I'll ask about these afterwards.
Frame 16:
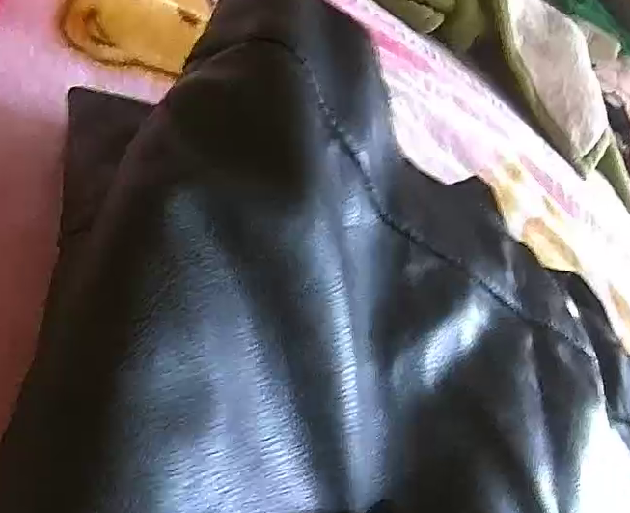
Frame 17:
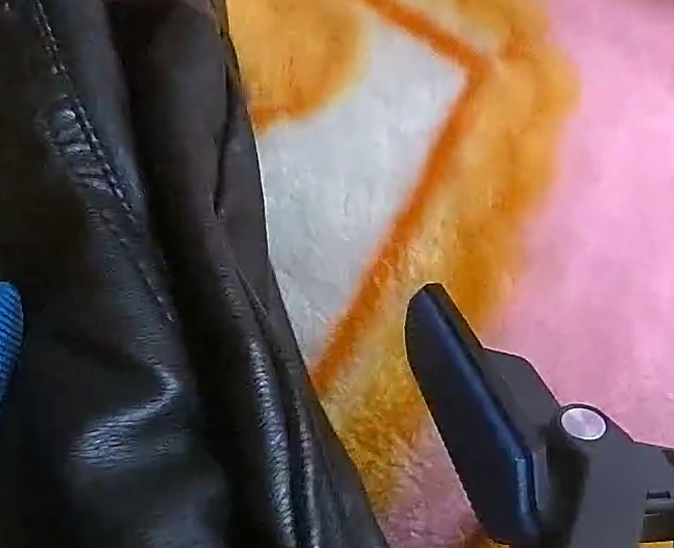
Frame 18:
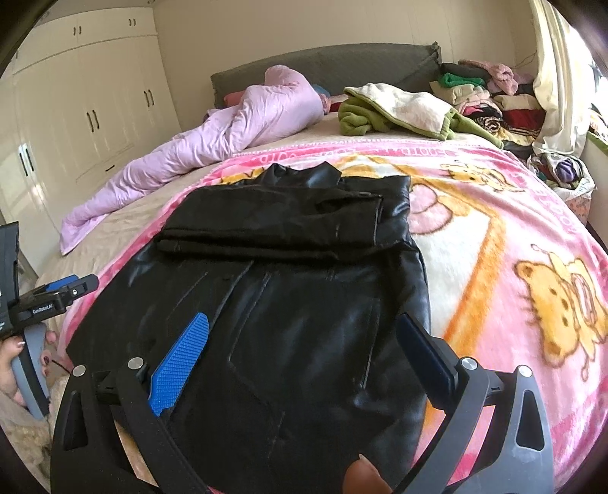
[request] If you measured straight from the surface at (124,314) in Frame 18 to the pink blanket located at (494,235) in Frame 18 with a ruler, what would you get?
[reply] 0.550 m
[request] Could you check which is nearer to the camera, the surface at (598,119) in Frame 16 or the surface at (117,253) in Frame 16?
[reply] the surface at (117,253) in Frame 16
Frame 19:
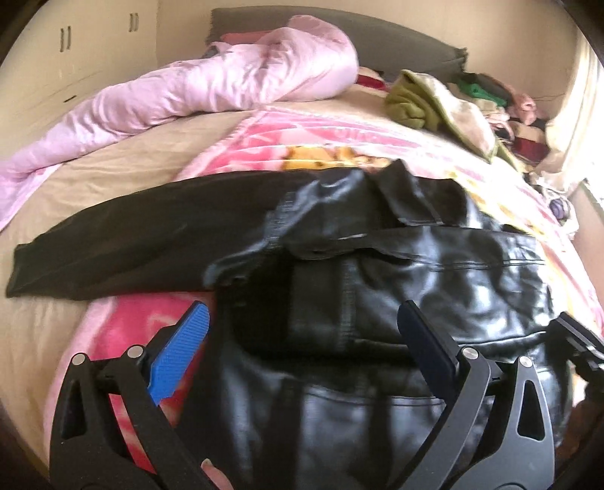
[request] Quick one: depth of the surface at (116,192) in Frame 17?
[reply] 0.122 m
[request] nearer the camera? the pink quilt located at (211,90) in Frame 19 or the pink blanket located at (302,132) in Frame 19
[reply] the pink blanket
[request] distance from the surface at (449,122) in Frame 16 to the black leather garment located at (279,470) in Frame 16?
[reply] 0.387 m
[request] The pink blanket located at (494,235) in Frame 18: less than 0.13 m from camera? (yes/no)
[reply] no
